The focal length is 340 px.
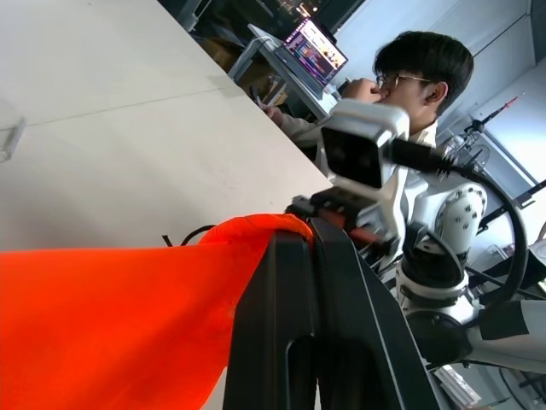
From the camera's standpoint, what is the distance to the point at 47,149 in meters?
0.278

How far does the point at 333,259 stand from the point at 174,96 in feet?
1.582

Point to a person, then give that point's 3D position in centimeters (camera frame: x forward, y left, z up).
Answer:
[417,77], at (84.2, -36.2, 32.3)

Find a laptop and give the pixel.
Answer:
[315, 46]

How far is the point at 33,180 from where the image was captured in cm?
25.3

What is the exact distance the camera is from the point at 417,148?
17.4cm

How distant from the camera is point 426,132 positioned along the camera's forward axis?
0.901 meters

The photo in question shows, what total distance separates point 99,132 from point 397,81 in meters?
0.758

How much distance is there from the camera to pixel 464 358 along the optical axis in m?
0.316

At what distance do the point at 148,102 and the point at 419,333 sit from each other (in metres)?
0.409

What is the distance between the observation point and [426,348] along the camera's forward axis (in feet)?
1.035

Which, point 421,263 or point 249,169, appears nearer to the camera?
point 421,263

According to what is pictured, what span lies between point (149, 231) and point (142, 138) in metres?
0.130

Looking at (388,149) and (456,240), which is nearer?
(388,149)

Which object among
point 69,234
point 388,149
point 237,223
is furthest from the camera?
point 69,234

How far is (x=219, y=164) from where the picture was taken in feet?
1.518

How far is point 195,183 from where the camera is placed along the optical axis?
1.308ft

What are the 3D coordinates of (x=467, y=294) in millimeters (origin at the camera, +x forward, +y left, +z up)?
(326, -188, -86)

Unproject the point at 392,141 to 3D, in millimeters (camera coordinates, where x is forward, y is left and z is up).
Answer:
(178, -63, 34)
